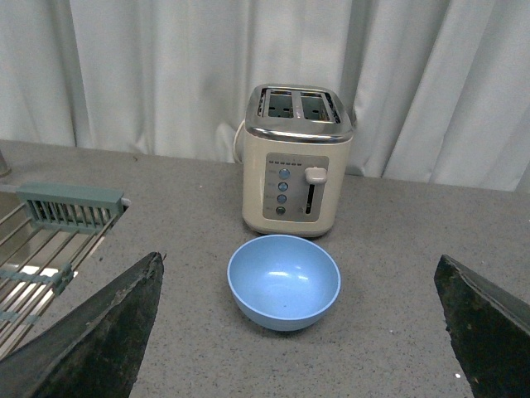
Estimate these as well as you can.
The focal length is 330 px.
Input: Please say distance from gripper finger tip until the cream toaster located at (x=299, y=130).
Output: The gap is 35.5 cm.
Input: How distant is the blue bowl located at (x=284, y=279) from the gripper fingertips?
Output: Close to 35.9 cm.
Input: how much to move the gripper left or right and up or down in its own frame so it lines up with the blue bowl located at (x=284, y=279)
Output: The sideways and vertical offset from the gripper's axis to the blue bowl located at (x=284, y=279) is 1.7 cm to the right and 24.8 cm down.
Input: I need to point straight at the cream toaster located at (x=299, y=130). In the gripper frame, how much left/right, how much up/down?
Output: Go 3.6 cm to the right and 6.8 cm down.
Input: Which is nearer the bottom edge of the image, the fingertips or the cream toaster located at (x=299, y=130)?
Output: The fingertips are closer to the bottom edge than the cream toaster located at (x=299, y=130).
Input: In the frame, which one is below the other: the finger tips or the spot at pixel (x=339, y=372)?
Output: The spot at pixel (x=339, y=372) appears below the finger tips in the frame.
